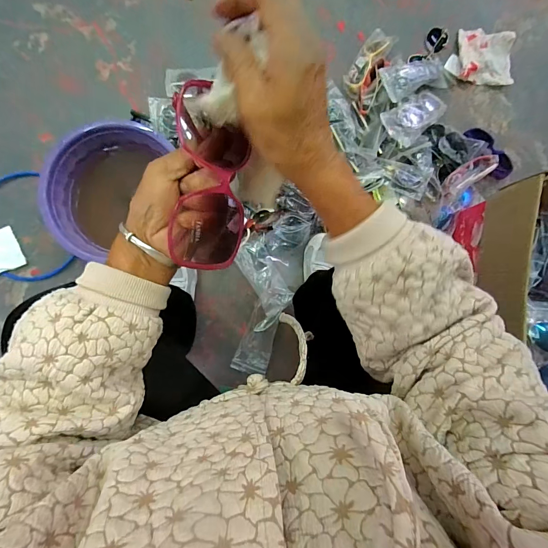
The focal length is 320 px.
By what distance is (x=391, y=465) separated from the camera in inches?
5.39

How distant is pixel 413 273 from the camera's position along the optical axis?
0.23m

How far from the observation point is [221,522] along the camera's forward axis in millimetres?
139

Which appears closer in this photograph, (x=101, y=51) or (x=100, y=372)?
(x=100, y=372)

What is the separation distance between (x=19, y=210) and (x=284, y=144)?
0.82 m

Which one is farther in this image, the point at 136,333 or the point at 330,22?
the point at 330,22

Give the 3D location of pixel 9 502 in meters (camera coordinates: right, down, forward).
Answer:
(-0.148, 0.127, 0.180)

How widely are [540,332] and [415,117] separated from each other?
0.53 metres

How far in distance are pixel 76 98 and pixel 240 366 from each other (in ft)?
2.45

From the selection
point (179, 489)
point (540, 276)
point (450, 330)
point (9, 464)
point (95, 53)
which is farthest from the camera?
point (95, 53)

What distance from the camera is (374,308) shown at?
247 millimetres

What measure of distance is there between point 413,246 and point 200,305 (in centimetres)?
60.0

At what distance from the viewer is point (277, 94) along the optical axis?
204mm

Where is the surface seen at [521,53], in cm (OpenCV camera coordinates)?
(62.3, -55.5, 81.2)

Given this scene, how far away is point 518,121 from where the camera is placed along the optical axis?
2.666 ft

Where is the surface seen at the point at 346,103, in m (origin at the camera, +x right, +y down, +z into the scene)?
(0.174, -0.412, 0.781)

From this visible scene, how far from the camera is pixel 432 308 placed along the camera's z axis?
0.806ft

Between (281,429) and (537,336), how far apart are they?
2.165ft

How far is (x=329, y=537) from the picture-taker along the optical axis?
0.14 meters

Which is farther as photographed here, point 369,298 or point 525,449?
point 369,298

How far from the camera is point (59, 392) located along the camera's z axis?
24.3cm

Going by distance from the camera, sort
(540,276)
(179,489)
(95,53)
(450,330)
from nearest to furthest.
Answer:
1. (179,489)
2. (450,330)
3. (540,276)
4. (95,53)

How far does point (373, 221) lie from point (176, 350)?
54.9cm
